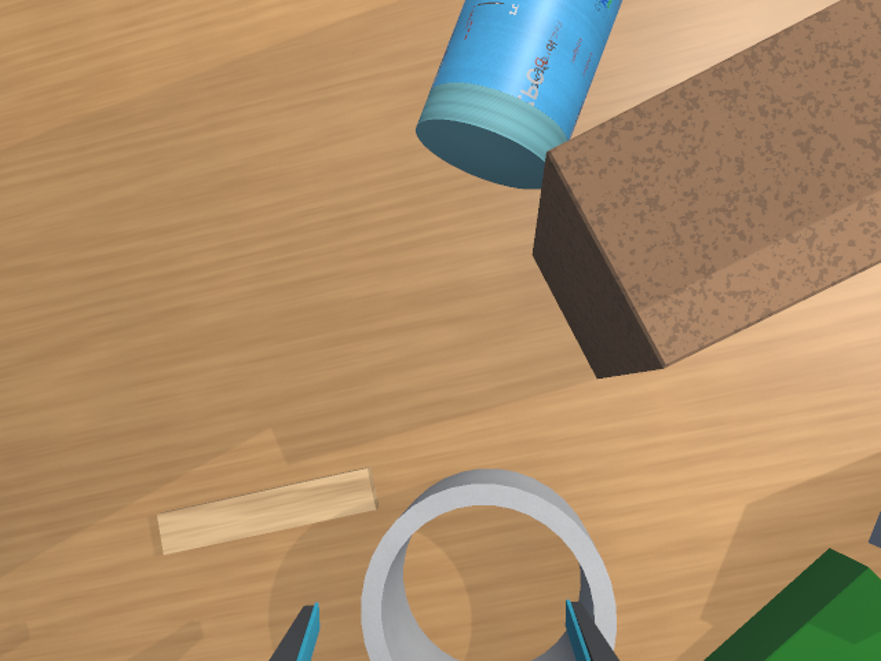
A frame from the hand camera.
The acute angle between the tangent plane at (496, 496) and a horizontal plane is 0°.
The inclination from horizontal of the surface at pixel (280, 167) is 0°.
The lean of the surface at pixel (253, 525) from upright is 90°.
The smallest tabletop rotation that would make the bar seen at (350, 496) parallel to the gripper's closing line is 12°.
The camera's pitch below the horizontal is 82°.
